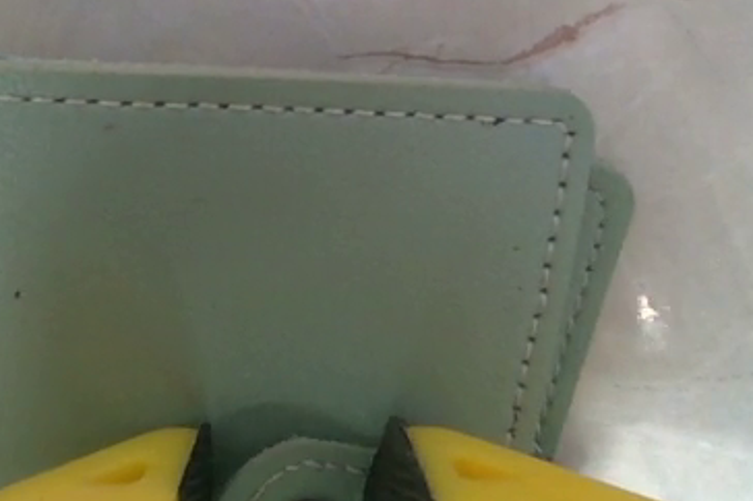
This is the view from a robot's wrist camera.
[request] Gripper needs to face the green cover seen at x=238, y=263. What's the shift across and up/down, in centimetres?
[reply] Shift 0.7 centimetres left and 2.4 centimetres up.
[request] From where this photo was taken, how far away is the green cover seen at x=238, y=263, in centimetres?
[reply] Approximately 8.7 centimetres.
